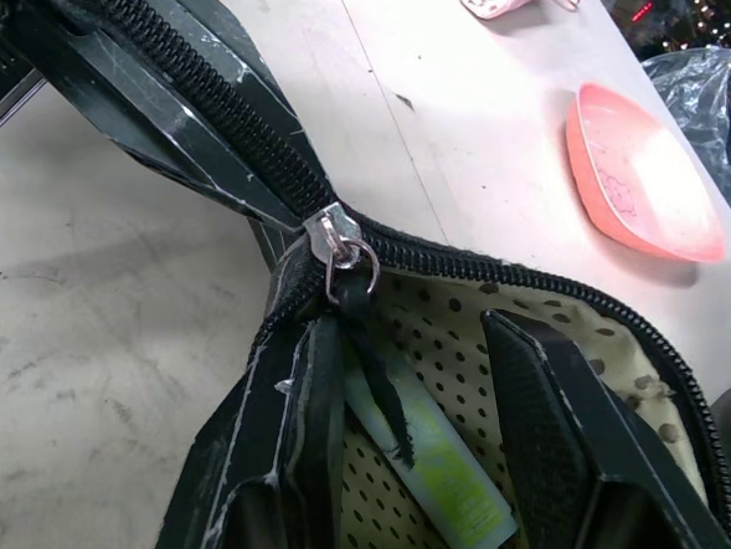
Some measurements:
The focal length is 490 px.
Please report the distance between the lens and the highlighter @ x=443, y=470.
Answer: 12.0 centimetres.
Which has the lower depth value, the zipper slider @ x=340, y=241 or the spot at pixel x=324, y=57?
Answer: The zipper slider @ x=340, y=241.
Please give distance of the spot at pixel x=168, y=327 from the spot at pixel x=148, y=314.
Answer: 0.8 centimetres.
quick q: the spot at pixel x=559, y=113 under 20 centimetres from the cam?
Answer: No.
